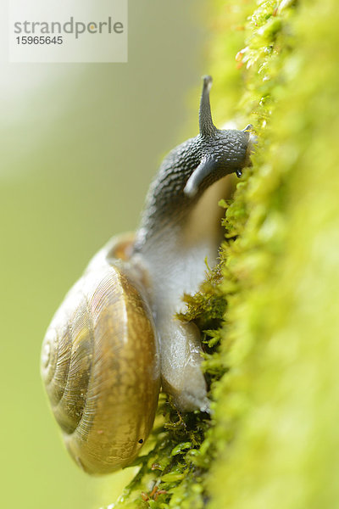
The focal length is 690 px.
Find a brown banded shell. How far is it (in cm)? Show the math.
Position in the image: (102, 369)
Endpoints: (101, 259), (104, 472)
Size in pixels = √((104 − 101)² + (472 − 259)²) = 213 px
Real size ≈ 1.8 cm
Depth = focal length × real size / size in pixels = 690 × 1.8 / 213 = 5.8 cm
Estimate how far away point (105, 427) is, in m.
0.057
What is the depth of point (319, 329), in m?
0.039
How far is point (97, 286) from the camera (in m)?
0.060
